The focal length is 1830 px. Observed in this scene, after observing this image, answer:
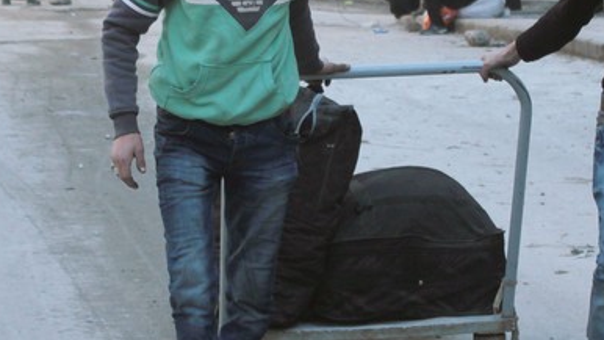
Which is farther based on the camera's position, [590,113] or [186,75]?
[590,113]

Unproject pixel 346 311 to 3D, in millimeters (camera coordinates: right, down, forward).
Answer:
(136, 432, 5665)

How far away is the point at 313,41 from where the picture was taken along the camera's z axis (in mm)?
5372

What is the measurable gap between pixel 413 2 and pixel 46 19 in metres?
3.89

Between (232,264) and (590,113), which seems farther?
(590,113)

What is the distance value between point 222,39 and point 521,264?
129 inches

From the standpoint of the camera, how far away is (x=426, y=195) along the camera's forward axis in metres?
5.94

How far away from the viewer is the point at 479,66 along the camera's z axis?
564 cm

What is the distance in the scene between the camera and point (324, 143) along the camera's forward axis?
5.65 m

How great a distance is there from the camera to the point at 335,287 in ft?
18.5

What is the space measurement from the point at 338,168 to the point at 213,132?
90 cm

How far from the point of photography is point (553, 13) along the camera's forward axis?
5.36 meters

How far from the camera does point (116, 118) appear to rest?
15.8 feet

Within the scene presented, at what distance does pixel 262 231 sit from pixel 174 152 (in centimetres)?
34

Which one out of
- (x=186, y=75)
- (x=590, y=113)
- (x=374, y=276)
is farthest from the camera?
(x=590, y=113)

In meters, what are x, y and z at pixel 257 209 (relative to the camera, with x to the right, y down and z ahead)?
(-0.12, 0.11, 4.98)

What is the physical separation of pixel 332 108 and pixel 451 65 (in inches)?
16.1

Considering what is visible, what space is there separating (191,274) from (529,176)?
536cm

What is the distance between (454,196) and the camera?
19.7 ft

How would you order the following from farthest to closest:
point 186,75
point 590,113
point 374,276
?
point 590,113, point 374,276, point 186,75

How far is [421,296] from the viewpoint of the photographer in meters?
5.76

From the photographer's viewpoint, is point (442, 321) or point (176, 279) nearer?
point (176, 279)

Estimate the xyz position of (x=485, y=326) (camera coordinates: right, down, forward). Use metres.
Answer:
(0.57, 0.48, 5.73)
